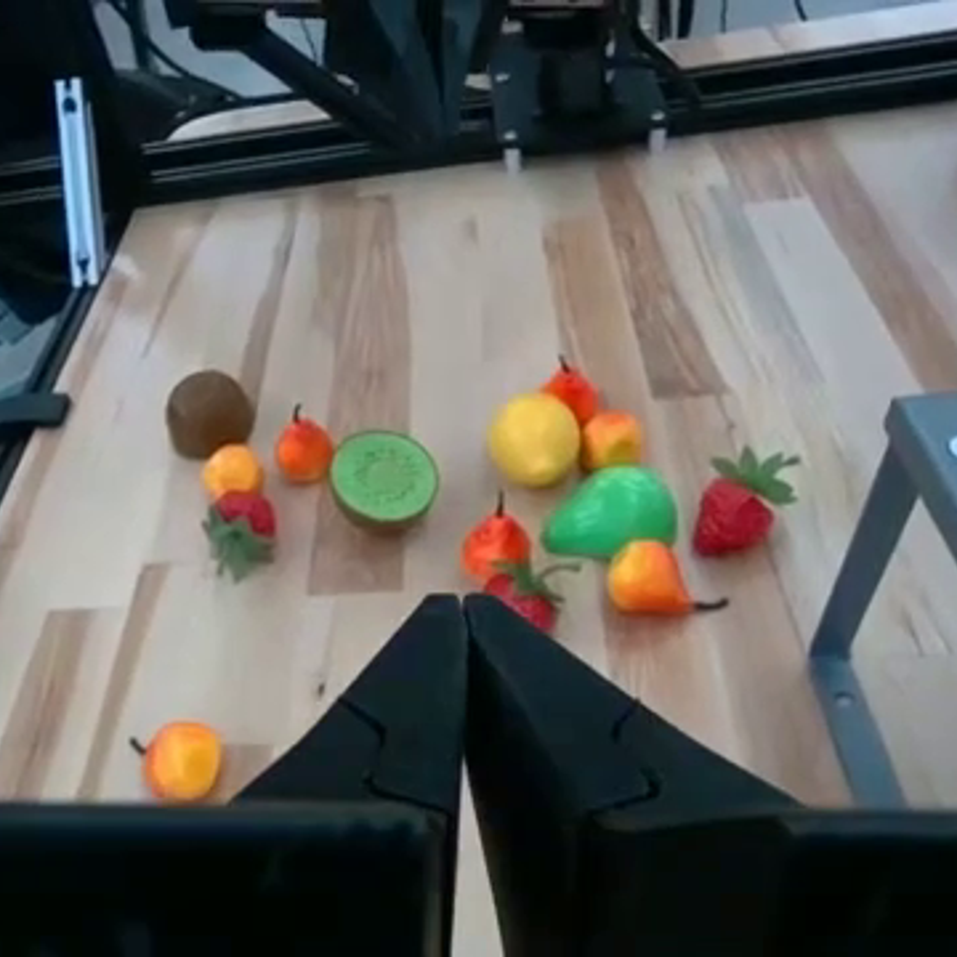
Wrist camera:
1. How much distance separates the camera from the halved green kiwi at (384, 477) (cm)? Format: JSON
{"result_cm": 40.7}
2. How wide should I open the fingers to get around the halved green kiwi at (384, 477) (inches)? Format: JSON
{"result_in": 2.0}
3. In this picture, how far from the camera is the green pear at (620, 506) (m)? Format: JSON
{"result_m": 0.386}
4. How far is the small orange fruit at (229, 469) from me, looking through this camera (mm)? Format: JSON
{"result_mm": 437}
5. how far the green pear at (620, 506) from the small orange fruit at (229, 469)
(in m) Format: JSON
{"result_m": 0.191}
